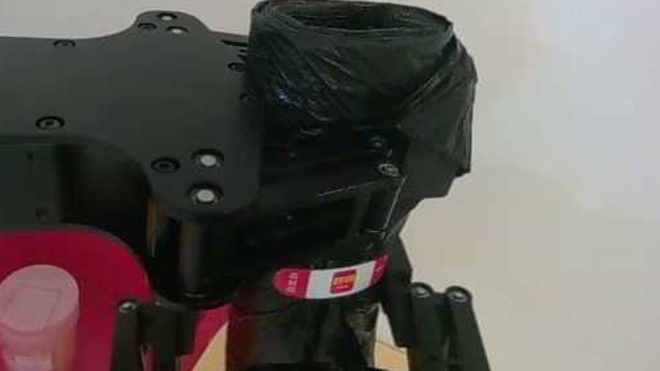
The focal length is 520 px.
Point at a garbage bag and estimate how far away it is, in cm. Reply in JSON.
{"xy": [332, 63], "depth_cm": 10.3}
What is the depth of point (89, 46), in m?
0.124
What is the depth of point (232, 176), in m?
0.091
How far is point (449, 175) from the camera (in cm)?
11.7
